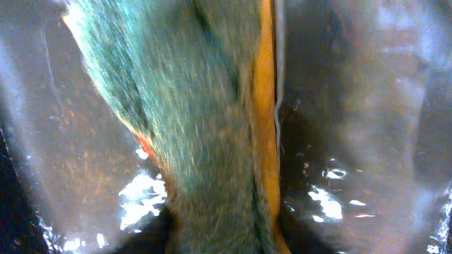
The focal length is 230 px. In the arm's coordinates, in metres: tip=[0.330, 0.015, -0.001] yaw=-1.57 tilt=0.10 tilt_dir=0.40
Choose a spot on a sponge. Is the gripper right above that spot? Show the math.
Sponge: at (205, 120)
Where the gripper would land: (223, 209)
Error right in the image: about -0.004 m
Error up in the image: about 0.044 m
Image right, in the arm's axes = (cos(yaw), sin(yaw)) = (cos(-1.57), sin(-1.57)) = (0.001, -1.000)
Image up, in the arm's axes = (-sin(yaw), cos(yaw)) = (1.000, 0.001)
Move = error right * image right + error up * image up = -0.004 * (0.001, -1.000) + 0.044 * (1.000, 0.001) = (0.044, 0.004) m
Target = tip + move = (0.330, 0.015) + (0.044, 0.004) = (0.374, 0.019) m
Length of the move = sqrt(0.044^2 + 0.004^2) = 0.044 m
Lined up (within 0.02 m)? 0.044 >= 0.02, so no
